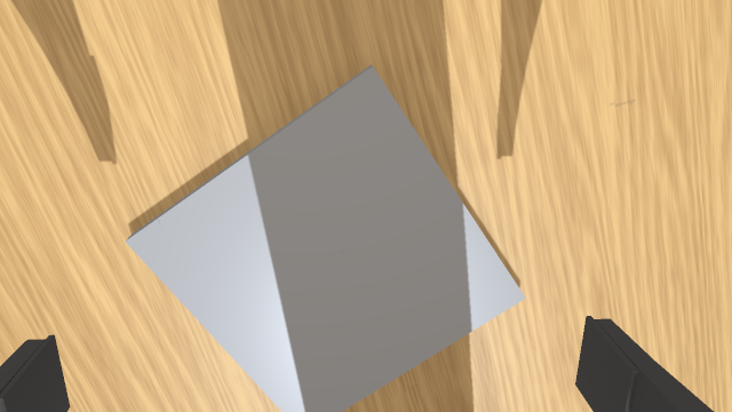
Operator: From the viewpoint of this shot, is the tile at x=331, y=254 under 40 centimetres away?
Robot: yep
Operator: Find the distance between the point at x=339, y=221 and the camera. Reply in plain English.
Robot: Its depth is about 16.0 centimetres.
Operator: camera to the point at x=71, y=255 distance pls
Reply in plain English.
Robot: It's roughly 16.3 centimetres from the lens.
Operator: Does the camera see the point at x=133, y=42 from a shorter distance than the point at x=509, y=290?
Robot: yep
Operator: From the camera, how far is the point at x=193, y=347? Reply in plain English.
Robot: 17.6 centimetres, roughly.
